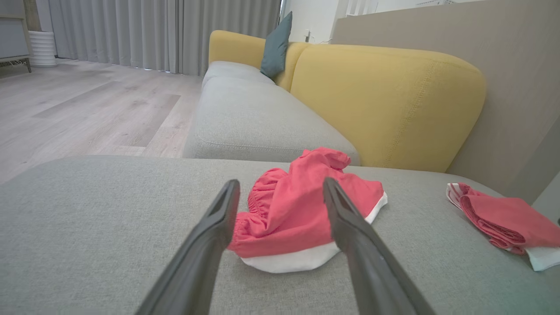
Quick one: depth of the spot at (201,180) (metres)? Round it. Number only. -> 0.34
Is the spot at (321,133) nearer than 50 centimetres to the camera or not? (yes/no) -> no
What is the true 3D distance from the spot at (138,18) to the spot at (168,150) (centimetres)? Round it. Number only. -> 283
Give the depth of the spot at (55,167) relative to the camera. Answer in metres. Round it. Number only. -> 0.32
